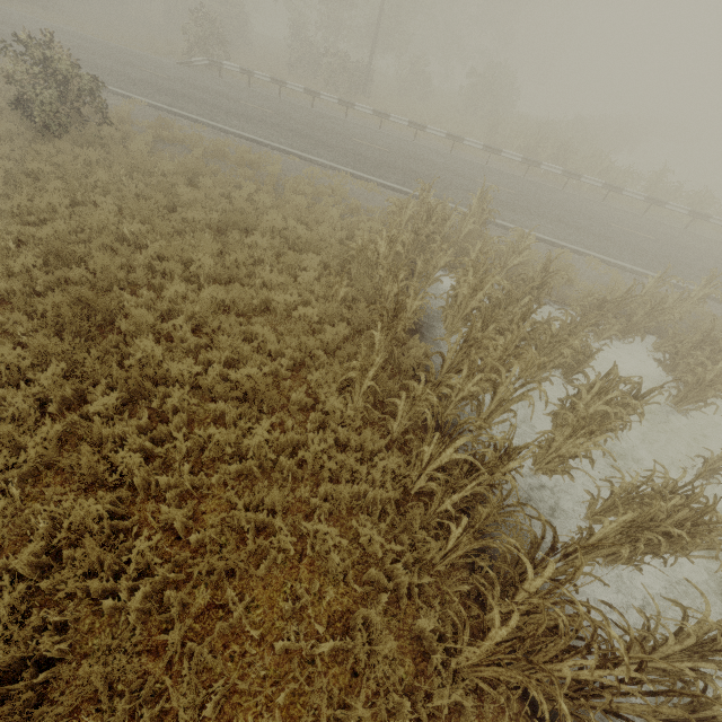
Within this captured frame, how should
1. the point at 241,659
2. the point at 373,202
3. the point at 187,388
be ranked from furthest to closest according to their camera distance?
the point at 373,202 > the point at 187,388 > the point at 241,659

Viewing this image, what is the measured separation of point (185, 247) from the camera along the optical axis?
7.84 m

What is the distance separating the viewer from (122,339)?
6.02m

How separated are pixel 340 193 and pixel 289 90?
45.8ft

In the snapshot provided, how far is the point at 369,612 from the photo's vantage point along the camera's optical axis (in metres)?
3.93

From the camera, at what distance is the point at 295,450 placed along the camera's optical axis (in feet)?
18.0

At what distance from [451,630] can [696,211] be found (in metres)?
21.8

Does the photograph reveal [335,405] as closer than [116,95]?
Yes

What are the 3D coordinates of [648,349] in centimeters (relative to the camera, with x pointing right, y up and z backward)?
(784, 32, -985)

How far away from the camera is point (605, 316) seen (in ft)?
30.3

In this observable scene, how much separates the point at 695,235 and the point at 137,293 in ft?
73.3

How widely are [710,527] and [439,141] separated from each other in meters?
21.4

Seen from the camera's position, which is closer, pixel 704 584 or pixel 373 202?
pixel 704 584

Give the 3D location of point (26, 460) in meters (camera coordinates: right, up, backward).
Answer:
(-4.17, -1.24, -4.50)

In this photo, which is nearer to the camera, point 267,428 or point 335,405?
point 267,428

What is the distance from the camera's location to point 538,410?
7531mm

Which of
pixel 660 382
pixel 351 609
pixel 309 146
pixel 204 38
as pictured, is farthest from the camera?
pixel 204 38

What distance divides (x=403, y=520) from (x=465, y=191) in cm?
1361

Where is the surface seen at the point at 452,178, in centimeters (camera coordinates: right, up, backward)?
(386, 765, -1515)

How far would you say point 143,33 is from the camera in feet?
90.2

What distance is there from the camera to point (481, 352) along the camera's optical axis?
5887 millimetres

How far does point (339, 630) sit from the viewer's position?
405 centimetres

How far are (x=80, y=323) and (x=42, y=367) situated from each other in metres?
0.83
